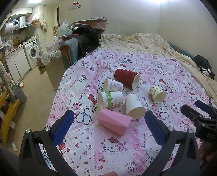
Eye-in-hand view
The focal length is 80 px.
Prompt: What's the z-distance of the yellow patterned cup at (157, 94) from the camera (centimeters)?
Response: 31.9 centimeters

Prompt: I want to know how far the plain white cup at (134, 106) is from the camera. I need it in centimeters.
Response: 25.2 centimeters

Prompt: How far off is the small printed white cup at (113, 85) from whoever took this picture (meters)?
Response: 0.336 meters

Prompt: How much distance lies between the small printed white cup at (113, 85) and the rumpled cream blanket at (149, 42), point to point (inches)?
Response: 53.7 inches

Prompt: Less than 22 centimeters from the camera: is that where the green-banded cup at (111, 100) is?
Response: no

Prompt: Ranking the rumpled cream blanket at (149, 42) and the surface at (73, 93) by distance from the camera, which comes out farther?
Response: the rumpled cream blanket at (149, 42)

